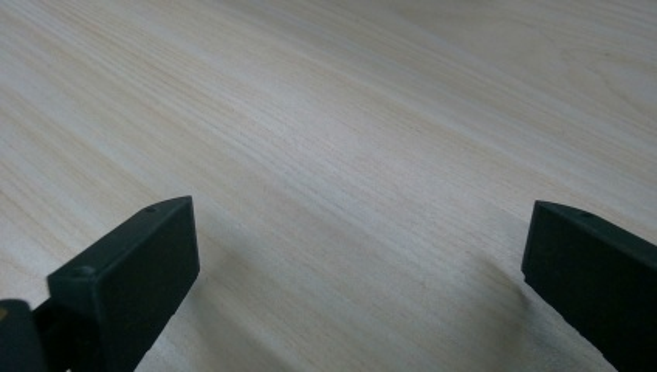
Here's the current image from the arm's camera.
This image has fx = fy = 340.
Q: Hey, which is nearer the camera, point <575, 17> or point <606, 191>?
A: point <606, 191>
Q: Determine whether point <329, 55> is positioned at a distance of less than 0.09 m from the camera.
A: no
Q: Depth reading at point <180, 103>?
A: 0.194 m
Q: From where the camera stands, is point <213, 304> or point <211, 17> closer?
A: point <213, 304>
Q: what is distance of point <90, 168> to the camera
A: 0.170 m
